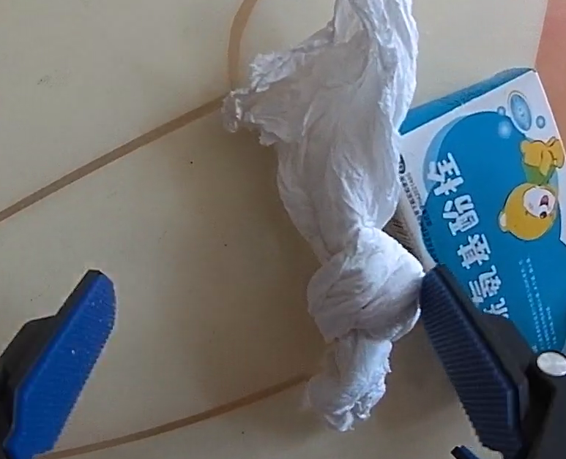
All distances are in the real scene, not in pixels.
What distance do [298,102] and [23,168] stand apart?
101 millimetres

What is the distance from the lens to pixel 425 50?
140 mm

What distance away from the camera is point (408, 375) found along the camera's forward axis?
161 mm

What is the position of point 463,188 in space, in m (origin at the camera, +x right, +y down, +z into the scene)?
(0.053, -0.011, 0.125)

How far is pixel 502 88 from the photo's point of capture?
121mm

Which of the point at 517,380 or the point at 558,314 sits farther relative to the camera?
the point at 558,314

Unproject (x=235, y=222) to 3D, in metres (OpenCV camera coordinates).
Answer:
(-0.016, -0.002, 0.148)

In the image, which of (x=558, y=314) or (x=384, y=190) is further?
(x=558, y=314)

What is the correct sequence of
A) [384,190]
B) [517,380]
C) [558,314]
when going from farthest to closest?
[558,314], [384,190], [517,380]

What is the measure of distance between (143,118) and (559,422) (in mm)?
140

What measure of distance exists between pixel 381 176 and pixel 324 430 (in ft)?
0.35

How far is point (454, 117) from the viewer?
12.2 centimetres

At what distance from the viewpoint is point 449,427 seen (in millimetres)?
167

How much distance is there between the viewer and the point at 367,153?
0.11 metres

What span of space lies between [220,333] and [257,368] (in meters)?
0.02

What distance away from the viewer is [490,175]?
12.4 cm

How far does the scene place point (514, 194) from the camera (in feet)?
0.41

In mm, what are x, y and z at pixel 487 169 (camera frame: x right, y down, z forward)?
(61, -16, 124)

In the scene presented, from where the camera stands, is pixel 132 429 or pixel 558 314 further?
pixel 132 429

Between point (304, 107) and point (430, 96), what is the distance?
52 millimetres

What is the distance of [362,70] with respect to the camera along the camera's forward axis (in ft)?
0.36

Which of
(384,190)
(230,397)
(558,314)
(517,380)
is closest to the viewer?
(517,380)

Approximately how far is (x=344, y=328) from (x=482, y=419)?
0.05m
